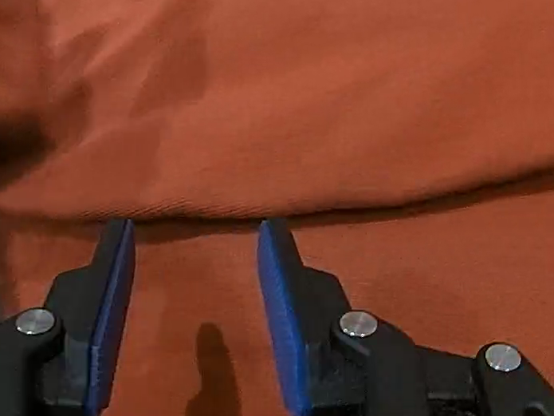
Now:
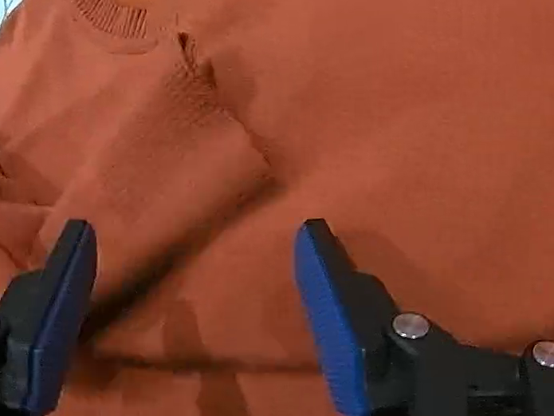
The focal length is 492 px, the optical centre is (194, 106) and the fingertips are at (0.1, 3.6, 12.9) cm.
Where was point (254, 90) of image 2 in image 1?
[236, 34]
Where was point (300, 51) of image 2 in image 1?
[278, 9]
